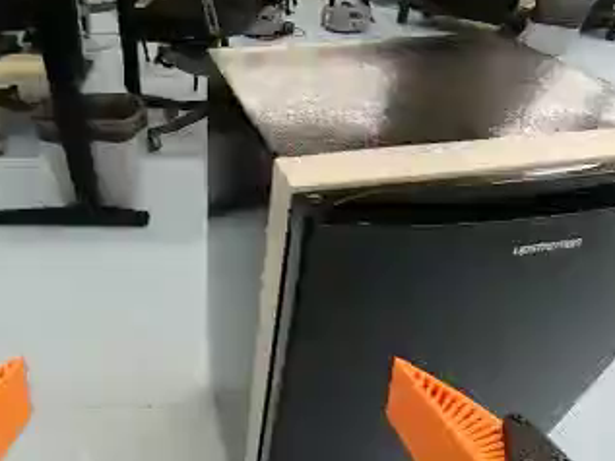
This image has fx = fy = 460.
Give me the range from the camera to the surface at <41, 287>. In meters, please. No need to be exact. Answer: I'd say 1.24 meters.
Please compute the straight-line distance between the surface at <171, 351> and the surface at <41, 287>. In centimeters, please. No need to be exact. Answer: The distance is about 47 centimeters.
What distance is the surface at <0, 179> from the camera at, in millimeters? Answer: Approximately 1670 millimeters.
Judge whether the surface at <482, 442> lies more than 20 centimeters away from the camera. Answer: no
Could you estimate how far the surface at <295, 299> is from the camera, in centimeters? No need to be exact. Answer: Roughly 41 centimeters.
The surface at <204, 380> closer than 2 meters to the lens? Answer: yes
